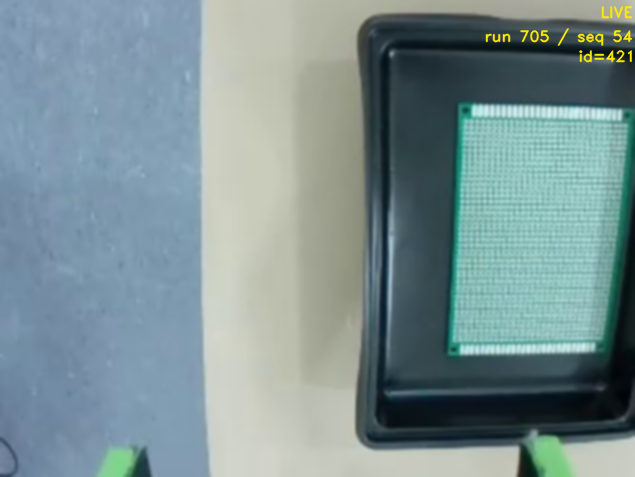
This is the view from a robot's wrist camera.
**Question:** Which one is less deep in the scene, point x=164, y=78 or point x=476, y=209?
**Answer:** Of point x=164, y=78 and point x=476, y=209, the camera is closer to point x=476, y=209.

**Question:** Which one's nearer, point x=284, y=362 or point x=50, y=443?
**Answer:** From the camera's viewpoint, the closer of point x=284, y=362 and point x=50, y=443 is point x=284, y=362.

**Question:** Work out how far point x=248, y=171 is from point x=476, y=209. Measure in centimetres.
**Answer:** The distance separating point x=248, y=171 and point x=476, y=209 is roughly 10.2cm.

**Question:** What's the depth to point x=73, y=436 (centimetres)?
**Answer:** Point x=73, y=436 is at a depth of 142.0cm.

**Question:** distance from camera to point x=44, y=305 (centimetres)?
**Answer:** The distance from the camera to point x=44, y=305 is 131.9cm.

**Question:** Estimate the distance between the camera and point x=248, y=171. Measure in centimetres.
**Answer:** The scene depth at point x=248, y=171 is 30.1cm.

